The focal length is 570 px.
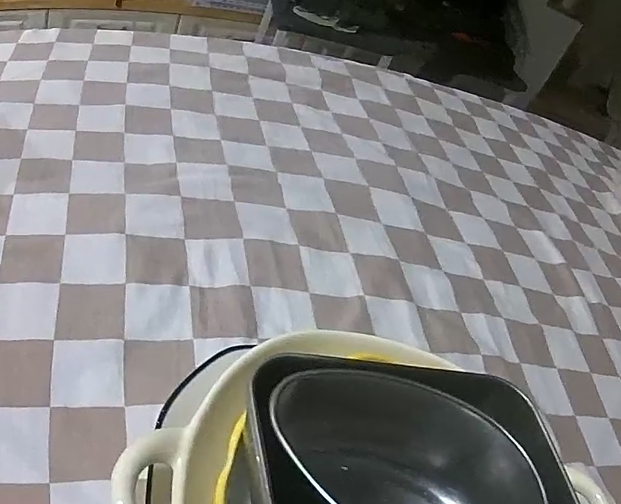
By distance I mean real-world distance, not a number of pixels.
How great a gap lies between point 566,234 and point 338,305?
12.01 inches

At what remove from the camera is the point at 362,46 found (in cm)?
172.9

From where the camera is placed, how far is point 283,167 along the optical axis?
0.450m

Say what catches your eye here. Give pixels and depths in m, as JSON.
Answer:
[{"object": "black steel-lined bowl", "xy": [406, 459], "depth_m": 0.197}, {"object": "dark-rimmed plate", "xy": [175, 402], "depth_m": 0.229}, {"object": "checkered cloth", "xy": [232, 194], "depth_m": 0.406}, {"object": "cream two-handled bowl", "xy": [186, 459], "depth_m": 0.192}]

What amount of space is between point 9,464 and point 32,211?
6.90 inches

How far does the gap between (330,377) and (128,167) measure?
26.5 cm

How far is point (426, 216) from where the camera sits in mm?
467

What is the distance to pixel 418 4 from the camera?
6.145 ft

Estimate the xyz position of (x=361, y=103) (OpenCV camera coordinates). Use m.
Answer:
(0.051, -0.157, 0.575)

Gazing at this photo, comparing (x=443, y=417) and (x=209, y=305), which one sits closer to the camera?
(x=443, y=417)

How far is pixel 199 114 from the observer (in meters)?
0.471

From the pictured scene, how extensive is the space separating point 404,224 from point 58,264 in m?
0.259

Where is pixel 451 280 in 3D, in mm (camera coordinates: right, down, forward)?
(105, 19, 419)

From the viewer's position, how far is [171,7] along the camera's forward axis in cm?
192.7

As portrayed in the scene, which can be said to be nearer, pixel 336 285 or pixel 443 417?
pixel 443 417

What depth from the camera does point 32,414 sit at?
245 millimetres

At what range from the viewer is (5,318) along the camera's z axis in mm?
278

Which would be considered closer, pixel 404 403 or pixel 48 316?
pixel 404 403
